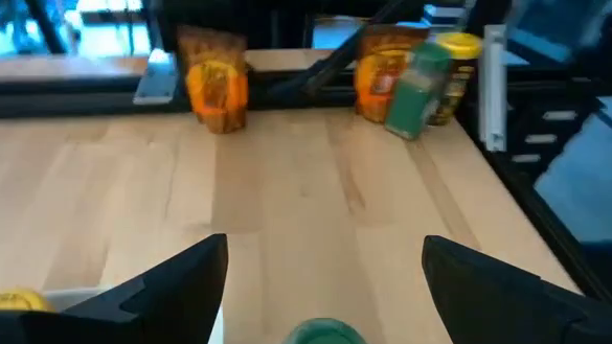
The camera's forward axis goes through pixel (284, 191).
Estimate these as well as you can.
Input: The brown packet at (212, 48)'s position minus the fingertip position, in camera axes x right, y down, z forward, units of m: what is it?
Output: [-0.088, -0.174, 0.256]
